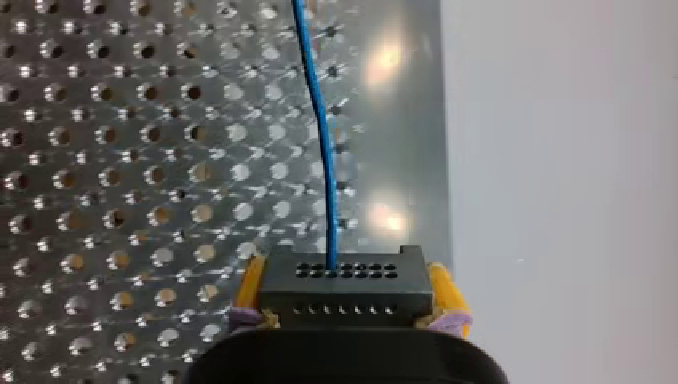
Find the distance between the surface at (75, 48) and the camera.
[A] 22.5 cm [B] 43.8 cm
A
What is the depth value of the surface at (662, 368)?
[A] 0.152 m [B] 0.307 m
B
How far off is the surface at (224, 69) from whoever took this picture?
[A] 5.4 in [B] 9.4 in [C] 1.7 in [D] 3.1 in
B
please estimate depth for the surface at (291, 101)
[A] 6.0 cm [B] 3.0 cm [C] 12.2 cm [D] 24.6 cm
D
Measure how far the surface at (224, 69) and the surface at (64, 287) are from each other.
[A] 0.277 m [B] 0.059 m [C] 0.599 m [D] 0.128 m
D
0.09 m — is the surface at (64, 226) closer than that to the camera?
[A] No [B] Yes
A
